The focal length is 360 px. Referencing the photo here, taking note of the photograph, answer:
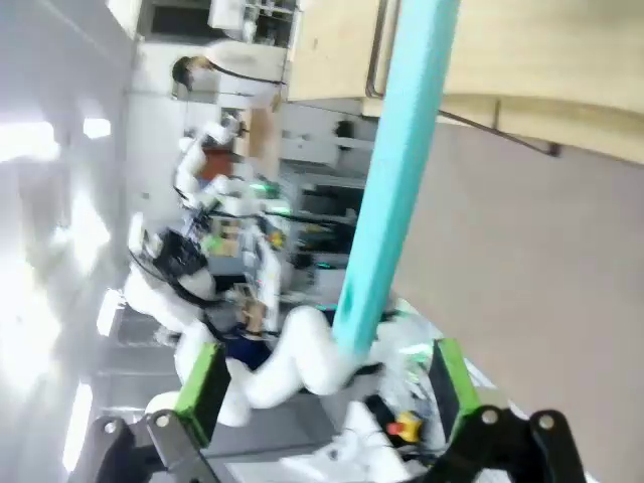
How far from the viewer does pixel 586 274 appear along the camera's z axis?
44.9 cm

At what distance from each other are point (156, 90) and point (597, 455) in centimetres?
598.8

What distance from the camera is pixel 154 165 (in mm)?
5354

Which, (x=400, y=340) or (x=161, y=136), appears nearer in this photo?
(x=400, y=340)

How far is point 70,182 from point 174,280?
3.43m

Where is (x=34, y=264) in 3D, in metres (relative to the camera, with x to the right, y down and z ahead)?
(-2.407, 0.131, 2.375)

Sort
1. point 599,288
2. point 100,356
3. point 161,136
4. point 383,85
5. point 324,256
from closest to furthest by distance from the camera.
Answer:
point 383,85 < point 599,288 < point 324,256 < point 100,356 < point 161,136

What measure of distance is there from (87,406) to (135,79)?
4.50 meters

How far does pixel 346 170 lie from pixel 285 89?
49.82 inches

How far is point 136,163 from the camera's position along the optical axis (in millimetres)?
5222

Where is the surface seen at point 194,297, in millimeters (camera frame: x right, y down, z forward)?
(-261, 100, 711)

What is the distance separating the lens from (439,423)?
964 millimetres

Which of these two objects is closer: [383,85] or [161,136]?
[383,85]

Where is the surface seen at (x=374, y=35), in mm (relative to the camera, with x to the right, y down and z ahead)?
(57, -231, 347)

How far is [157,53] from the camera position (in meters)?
4.54

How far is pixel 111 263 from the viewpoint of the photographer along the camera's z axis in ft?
14.49

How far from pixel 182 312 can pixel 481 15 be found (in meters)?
0.76

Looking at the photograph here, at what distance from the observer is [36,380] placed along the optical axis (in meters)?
2.19

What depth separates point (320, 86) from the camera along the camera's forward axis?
538 millimetres

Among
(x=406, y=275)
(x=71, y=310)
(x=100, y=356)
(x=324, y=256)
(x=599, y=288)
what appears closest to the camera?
(x=599, y=288)

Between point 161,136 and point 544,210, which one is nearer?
point 544,210

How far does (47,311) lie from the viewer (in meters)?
2.56

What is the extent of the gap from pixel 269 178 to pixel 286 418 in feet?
9.70
